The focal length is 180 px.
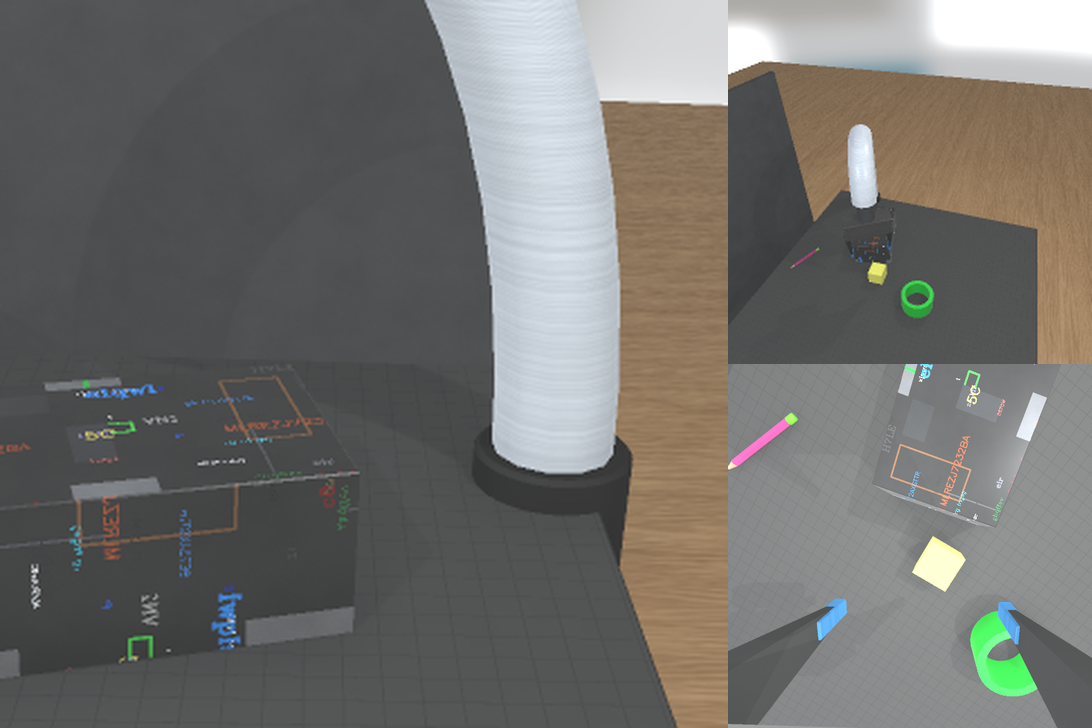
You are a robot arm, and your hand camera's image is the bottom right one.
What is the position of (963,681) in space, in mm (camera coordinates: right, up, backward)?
(92, -223, -283)

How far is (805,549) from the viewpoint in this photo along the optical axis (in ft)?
0.953

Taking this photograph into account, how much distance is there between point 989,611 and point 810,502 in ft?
1.014

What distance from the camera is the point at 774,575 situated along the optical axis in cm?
30.5

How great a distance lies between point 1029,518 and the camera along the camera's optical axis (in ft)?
0.752

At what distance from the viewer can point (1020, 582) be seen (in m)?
0.244

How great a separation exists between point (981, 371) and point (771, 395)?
0.271 m

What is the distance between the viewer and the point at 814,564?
29.2 centimetres

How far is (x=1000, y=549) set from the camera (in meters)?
0.242

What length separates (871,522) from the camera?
0.878ft

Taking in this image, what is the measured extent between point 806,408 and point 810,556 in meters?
0.200

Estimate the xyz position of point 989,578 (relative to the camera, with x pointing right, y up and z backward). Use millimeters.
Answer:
(122, -49, -251)

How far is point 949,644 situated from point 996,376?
0.331m

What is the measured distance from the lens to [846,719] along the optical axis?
0.329 meters

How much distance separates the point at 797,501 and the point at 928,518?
0.619 feet

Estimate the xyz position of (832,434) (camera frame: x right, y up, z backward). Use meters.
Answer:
(-0.099, 0.150, -0.258)

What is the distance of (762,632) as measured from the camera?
12.79 inches

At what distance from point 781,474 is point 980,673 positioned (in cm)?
38.4
